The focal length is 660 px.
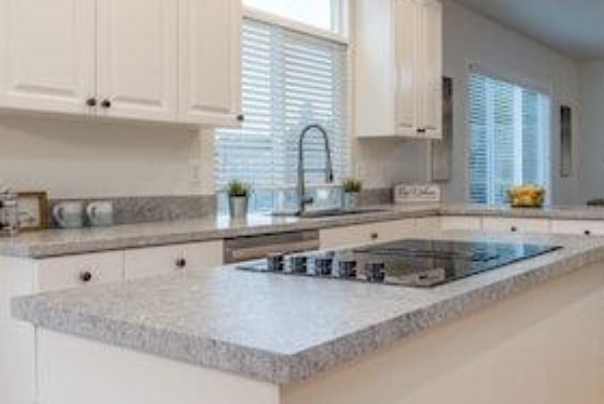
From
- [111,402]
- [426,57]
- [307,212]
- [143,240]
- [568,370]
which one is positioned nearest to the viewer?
[111,402]

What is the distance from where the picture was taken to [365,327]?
1.00m

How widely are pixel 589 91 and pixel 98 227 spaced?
7475mm

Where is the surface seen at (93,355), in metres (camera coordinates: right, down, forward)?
(-0.34, 0.26, 1.21)

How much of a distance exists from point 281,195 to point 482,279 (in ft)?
9.27

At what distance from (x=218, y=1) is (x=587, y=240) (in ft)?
6.68

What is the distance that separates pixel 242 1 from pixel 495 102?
3.75 meters

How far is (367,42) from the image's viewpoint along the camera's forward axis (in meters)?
4.47

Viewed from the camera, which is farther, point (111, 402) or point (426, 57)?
point (426, 57)

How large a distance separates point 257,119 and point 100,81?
1.30 meters

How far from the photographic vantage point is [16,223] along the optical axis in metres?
2.63

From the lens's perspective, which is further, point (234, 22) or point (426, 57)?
point (426, 57)

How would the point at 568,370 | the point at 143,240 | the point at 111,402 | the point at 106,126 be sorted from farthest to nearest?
the point at 106,126 > the point at 143,240 > the point at 568,370 > the point at 111,402

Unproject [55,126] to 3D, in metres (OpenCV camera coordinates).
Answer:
(-0.99, -0.32, 2.92)

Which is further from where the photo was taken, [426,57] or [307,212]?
[426,57]

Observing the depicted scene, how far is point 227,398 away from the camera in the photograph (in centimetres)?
98

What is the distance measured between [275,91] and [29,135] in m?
1.52

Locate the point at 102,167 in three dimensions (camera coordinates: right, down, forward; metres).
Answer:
(-0.86, -0.16, 3.12)

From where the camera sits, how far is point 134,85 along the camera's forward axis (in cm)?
286

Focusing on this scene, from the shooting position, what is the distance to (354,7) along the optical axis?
177 inches

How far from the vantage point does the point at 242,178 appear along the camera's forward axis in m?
3.86

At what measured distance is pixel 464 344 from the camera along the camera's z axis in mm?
1335

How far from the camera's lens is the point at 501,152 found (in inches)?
266
